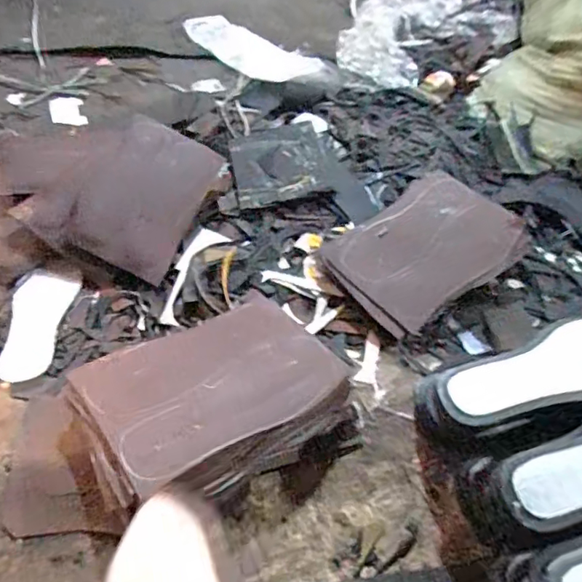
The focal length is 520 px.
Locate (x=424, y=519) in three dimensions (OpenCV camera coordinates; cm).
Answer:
(14.2, 24.3, 57.2)

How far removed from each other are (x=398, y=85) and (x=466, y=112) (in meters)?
0.180

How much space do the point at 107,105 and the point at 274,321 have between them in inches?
27.26

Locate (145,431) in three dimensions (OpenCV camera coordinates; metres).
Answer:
(-0.144, 0.138, 0.518)

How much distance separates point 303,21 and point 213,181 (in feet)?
2.618

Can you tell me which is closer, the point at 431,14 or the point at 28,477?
the point at 28,477

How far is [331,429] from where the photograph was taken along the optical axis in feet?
1.979

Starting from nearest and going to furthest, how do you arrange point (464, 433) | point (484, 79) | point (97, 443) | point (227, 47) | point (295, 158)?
1. point (97, 443)
2. point (464, 433)
3. point (295, 158)
4. point (484, 79)
5. point (227, 47)

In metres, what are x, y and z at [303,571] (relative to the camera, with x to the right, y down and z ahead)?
(0.012, 0.276, 0.528)

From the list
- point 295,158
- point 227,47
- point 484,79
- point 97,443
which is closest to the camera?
point 97,443

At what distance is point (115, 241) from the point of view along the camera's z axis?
78.2 centimetres

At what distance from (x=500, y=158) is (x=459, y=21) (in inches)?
25.47

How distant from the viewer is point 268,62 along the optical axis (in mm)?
1238

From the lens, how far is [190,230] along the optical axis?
835 millimetres

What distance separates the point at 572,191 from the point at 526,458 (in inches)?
23.00

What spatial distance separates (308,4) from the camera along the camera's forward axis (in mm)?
1421

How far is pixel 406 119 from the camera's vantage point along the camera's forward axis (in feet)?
3.402

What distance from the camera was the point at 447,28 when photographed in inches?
52.48

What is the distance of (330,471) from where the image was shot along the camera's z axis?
58.6cm

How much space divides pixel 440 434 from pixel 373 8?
94.2 cm

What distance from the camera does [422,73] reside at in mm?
1162

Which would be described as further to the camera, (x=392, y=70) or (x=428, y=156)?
(x=392, y=70)
